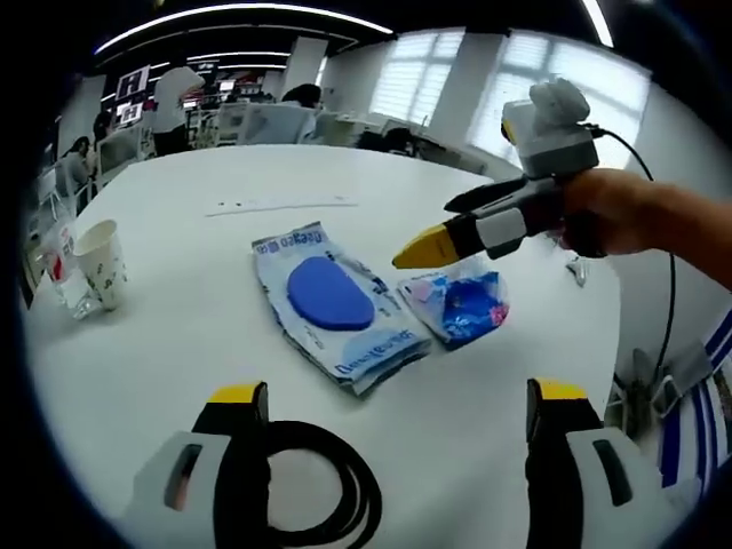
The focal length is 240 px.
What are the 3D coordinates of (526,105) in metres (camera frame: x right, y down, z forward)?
(0.100, -0.130, 0.122)

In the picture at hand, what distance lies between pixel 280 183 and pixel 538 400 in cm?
54.5

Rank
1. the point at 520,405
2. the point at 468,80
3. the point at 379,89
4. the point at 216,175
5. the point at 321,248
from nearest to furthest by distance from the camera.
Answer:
the point at 520,405, the point at 321,248, the point at 216,175, the point at 468,80, the point at 379,89

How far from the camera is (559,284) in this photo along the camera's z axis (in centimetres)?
48.7

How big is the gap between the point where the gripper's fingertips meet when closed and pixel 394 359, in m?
0.08

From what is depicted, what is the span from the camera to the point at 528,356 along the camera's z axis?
271 millimetres

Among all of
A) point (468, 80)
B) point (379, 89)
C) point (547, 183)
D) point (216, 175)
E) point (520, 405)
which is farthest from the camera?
point (379, 89)

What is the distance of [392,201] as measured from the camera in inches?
20.66

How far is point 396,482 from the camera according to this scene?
0.432 feet

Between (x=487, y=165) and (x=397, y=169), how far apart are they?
6.479 feet

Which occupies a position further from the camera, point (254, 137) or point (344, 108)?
point (344, 108)

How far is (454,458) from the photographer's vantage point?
0.510 feet

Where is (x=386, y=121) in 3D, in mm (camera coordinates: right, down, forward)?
(-62, -2133, 2724)

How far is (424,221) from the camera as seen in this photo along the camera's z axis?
0.49m

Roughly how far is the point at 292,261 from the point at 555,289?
1.693 feet

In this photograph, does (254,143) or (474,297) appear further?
(254,143)

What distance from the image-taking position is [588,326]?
15.20 inches

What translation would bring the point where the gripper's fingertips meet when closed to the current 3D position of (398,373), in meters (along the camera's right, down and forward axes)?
(0.010, 0.032, 0.085)

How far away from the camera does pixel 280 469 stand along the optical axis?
0.12 m

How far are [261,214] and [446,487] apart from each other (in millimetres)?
424

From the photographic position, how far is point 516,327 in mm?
309

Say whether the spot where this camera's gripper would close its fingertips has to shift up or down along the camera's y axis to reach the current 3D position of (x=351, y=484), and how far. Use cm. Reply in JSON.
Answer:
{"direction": "down", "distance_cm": 8.7}

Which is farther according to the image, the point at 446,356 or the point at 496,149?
the point at 496,149

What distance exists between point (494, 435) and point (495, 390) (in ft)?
0.17

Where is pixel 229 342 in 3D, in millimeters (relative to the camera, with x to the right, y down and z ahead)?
(-142, 53, 175)

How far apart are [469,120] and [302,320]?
9.752 feet

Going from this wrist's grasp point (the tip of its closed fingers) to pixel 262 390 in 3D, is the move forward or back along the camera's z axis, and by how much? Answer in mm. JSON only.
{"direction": "back", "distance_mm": 35}
